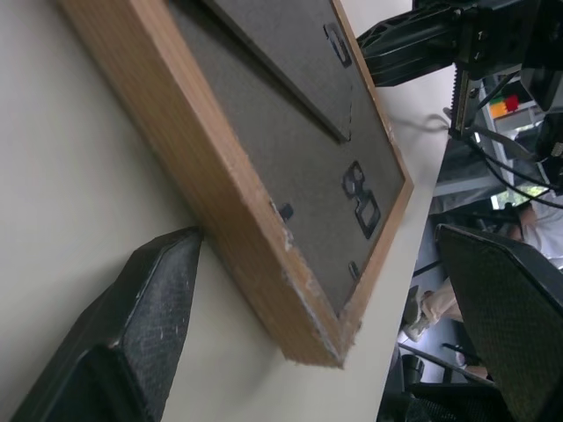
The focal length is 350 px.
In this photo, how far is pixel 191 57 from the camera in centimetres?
8.1

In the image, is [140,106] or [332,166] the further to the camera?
[332,166]

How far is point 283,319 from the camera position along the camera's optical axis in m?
0.101

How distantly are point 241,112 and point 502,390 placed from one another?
90 mm

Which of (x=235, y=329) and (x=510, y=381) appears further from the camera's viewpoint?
(x=235, y=329)

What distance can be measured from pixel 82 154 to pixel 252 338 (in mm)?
73

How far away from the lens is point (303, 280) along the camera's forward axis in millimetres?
95

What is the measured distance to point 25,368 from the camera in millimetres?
71

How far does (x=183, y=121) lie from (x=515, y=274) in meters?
0.078

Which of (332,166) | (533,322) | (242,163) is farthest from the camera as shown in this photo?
(332,166)

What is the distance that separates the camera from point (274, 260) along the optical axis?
0.295 ft

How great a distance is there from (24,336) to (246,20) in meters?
0.099

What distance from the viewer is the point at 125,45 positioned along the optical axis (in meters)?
0.078

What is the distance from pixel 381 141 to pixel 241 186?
0.125 metres

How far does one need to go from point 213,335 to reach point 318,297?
0.107 feet

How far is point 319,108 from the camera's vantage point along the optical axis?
134 mm

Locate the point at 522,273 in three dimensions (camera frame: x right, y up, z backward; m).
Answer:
(0.046, -0.012, -0.065)

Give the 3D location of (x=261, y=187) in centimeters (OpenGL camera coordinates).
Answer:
(-0.5, 0.6, -9.0)

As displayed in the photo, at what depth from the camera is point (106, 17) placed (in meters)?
0.077

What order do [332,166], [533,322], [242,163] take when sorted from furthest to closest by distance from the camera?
[332,166] → [242,163] → [533,322]

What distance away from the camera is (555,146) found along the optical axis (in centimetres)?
19.3

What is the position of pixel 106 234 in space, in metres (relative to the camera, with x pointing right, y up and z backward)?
(-0.043, -0.006, -0.086)
